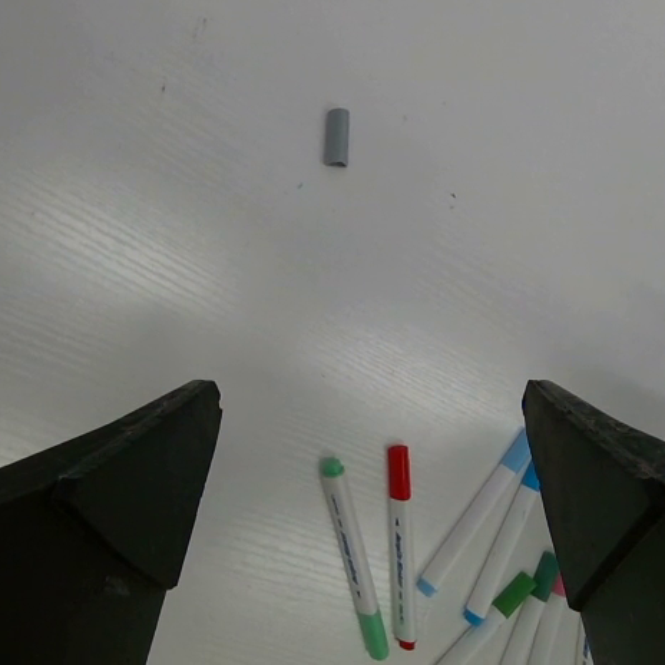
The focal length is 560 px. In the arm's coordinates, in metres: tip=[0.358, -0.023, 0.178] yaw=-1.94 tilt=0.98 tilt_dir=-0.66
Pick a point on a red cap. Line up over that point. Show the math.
Red cap: at (399, 463)
Where the gripper would land: (263, 367)
Gap right in the picture ≈ 0.078 m
Gap up in the picture ≈ -0.058 m
Picture right, in the arm's axes = (cos(yaw), sin(yaw)) = (cos(-1.94), sin(-1.94)) = (-0.361, -0.933)
Picture up, in the arm's axes = (-sin(yaw), cos(yaw)) = (0.933, -0.361)
Move = gap right · picture right + gap up · picture up = 0.078 · (-0.361, -0.933) + (-0.058) · (0.933, -0.361) = (-0.082, -0.052) m
New position = tip + move = (0.358, -0.023) + (-0.082, -0.052) = (0.276, -0.075) m
Length of the move = √((-0.082)² + (-0.052)²) = 0.097 m
Lined up to begin with (within 0.02 m)? 0.097 ≥ 0.02, so no
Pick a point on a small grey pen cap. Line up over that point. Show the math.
Small grey pen cap: at (338, 116)
Where the gripper would land: (263, 367)
Gap right in the picture ≈ 0.039 m
Gap up in the picture ≈ 0.137 m
Picture right, in the arm's axes = (cos(yaw), sin(yaw)) = (cos(-1.94), sin(-1.94)) = (-0.361, -0.933)
Picture up, in the arm's axes = (-sin(yaw), cos(yaw)) = (0.933, -0.361)
Move = gap right · picture right + gap up · picture up = 0.039 · (-0.361, -0.933) + 0.137 · (0.933, -0.361) = (0.114, -0.086) m
New position = tip + move = (0.358, -0.023) + (0.114, -0.086) = (0.472, -0.109) m
Length of the move = √(0.114² + (-0.086)²) = 0.143 m
Lined up to begin with (within 0.02 m)? 0.143 ≥ 0.02, so no
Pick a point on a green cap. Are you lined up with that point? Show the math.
Green cap: at (520, 586)
Where the gripper would land: (263, 367)
Gap right in the picture ≈ 0.165 m
Gap up in the picture ≈ -0.147 m
Picture right, in the arm's axes = (cos(yaw), sin(yaw)) = (cos(-1.94), sin(-1.94)) = (-0.361, -0.933)
Picture up, in the arm's axes = (-sin(yaw), cos(yaw)) = (0.933, -0.361)
Move = gap right · picture right + gap up · picture up = 0.165 · (-0.361, -0.933) + (-0.147) · (0.933, -0.361) = (-0.197, -0.101) m
New position = tip + move = (0.358, -0.023) + (-0.197, -0.101) = (0.161, -0.124) m
Length of the move = √((-0.197)² + (-0.101)²) = 0.221 m
Lined up (within 0.02 m)? 0.221 ≥ 0.02, so no
